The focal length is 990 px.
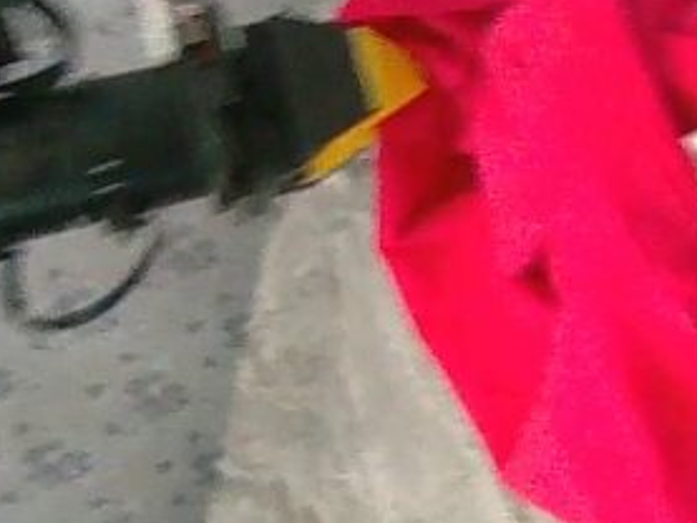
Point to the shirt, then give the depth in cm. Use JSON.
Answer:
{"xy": [693, 262], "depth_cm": 23.8}

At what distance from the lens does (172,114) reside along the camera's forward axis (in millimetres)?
394

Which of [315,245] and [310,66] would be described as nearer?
[310,66]

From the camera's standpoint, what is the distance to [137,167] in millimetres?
394

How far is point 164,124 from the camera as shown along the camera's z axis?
39.3 centimetres

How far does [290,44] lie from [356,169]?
22.7 centimetres

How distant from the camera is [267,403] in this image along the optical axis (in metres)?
0.684

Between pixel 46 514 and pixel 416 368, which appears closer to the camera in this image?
pixel 416 368

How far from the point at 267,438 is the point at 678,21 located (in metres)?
0.478

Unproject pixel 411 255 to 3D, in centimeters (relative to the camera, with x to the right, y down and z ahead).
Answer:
(2.9, -0.3, 43.5)

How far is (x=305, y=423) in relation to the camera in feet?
2.066

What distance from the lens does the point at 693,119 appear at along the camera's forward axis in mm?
243

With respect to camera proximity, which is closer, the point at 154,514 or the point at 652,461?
the point at 652,461

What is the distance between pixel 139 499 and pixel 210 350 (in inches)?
5.04

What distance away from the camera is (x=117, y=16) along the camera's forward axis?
73.4 cm

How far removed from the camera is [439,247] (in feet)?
1.409

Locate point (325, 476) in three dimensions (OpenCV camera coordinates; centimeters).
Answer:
(-1.2, 13.0, 59.6)

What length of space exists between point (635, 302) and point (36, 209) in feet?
0.791
